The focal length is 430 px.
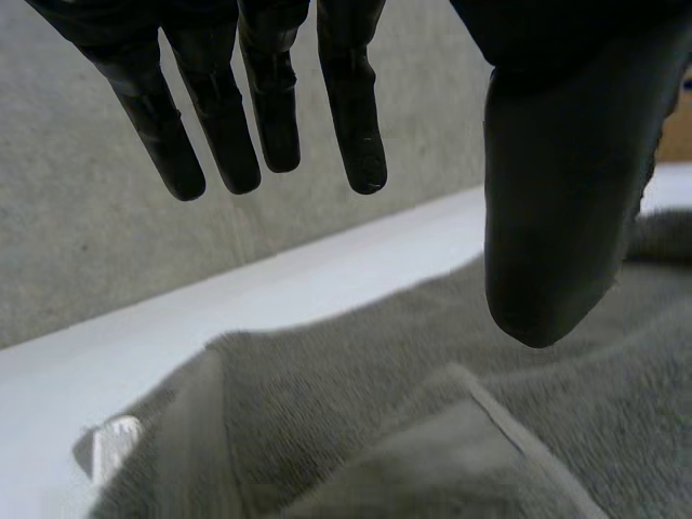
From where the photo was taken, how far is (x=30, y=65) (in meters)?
0.535

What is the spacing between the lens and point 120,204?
60.4 centimetres

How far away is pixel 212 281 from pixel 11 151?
303 millimetres

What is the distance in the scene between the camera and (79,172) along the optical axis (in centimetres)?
57.5

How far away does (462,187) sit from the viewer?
0.919 metres

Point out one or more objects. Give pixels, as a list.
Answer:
- towel (454, 431)
- small white label (112, 442)

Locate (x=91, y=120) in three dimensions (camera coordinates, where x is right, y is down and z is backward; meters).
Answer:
(-0.348, -0.195, -0.574)

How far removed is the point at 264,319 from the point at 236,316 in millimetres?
50

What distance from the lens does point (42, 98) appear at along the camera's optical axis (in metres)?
0.545

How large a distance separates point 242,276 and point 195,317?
0.145 meters

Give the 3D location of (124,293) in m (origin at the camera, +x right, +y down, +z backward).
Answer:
(-0.327, 0.045, -0.621)

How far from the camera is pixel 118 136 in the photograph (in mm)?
592

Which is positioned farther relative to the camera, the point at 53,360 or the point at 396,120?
the point at 396,120

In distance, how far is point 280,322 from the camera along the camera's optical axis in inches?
16.73

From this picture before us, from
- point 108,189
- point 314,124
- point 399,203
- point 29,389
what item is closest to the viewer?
point 29,389

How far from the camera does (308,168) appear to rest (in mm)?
739

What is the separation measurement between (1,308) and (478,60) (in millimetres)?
948

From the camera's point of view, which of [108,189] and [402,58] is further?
[402,58]
